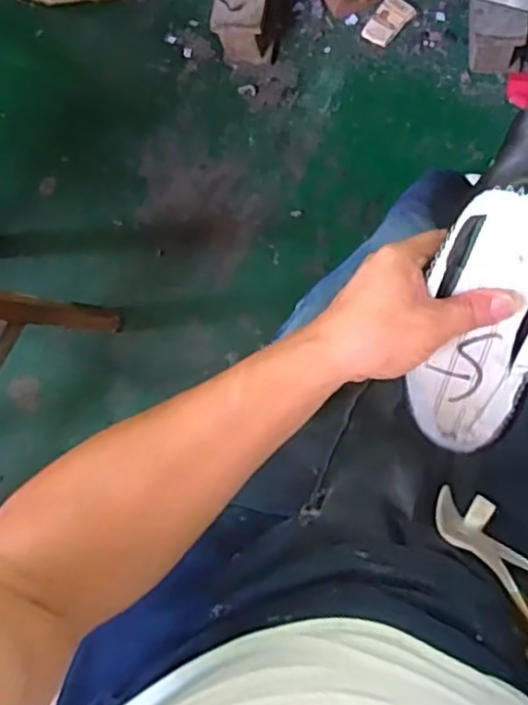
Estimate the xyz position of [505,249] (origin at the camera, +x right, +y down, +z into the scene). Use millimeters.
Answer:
(148, -63, 385)

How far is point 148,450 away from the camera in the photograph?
1.345ft

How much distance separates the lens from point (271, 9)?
1207mm

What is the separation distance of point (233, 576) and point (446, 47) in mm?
1064

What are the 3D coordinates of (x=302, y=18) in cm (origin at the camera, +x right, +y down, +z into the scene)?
(7.5, -66.5, 122.8)

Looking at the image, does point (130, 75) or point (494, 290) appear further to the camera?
point (130, 75)

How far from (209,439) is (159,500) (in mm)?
41

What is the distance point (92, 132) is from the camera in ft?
4.115

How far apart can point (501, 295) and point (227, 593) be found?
10.73 inches

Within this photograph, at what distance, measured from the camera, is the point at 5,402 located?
117.1cm

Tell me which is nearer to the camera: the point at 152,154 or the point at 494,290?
the point at 494,290

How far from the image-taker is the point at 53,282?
1.211 meters

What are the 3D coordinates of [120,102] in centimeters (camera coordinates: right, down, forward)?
(-27.0, -48.3, 125.6)

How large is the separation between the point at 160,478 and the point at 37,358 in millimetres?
833

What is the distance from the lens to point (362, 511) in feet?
1.696

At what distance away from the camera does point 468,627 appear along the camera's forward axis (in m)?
0.459

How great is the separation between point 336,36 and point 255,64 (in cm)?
16.8

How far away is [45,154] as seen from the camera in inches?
49.67

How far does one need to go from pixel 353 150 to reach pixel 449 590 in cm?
86.1

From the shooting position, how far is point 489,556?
51.2 centimetres
